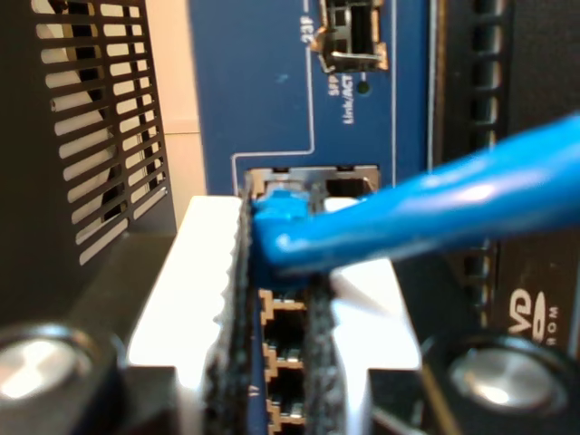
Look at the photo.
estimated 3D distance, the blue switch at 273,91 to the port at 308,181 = 0.7 in
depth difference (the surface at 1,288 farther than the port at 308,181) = 6.9 in
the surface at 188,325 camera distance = 2.8 in
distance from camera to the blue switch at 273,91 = 4.1 in
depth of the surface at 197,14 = 4.0 in
